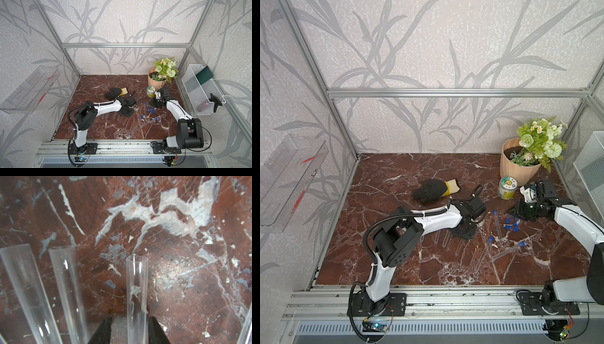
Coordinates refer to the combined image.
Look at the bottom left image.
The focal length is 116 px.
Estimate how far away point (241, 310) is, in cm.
10.4
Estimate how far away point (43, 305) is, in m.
0.093
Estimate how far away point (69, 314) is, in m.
0.096
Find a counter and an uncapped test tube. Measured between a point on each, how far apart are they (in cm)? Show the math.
Counter: pixel (178, 190), depth ≈ 7.7 cm
Uncapped test tube: pixel (136, 298), depth ≈ 9.5 cm
Offset in the image plane ≈ 7.7 cm
Depth offset = 9.5 − 7.7 = 1.8 cm
Straight-line distance = √(offset in the image plane² + depth offset²) = √(7.7² + 1.8²) = 7.9 cm
